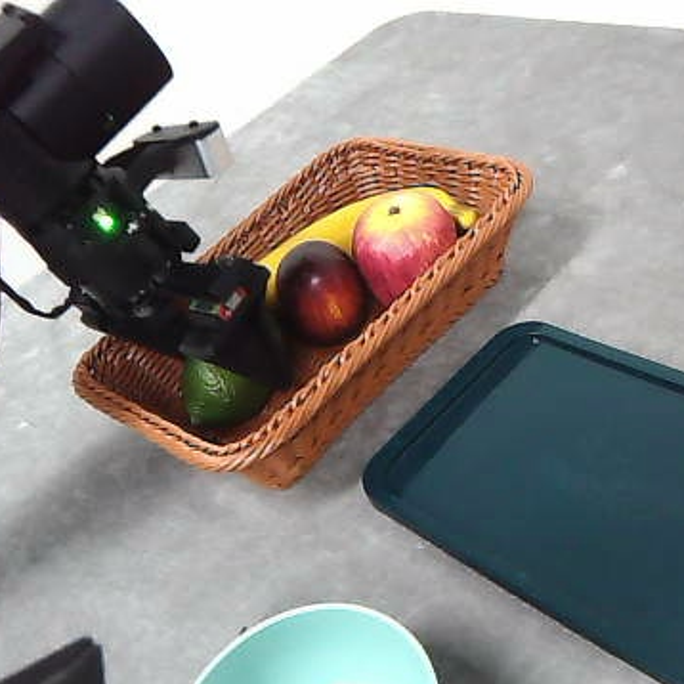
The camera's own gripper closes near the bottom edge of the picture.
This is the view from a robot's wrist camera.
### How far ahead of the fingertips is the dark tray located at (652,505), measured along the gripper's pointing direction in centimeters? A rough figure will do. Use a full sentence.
The dark tray lies ahead of the gripper tips, along the gripper axis, by 29 centimeters.

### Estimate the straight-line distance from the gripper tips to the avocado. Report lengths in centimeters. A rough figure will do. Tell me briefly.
The avocado lies roughly 43 centimeters from the fingertips.

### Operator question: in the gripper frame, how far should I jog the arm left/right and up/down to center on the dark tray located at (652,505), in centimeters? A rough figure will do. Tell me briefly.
Go 12 centimeters to the right and 11 centimeters down.

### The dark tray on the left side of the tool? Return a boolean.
False

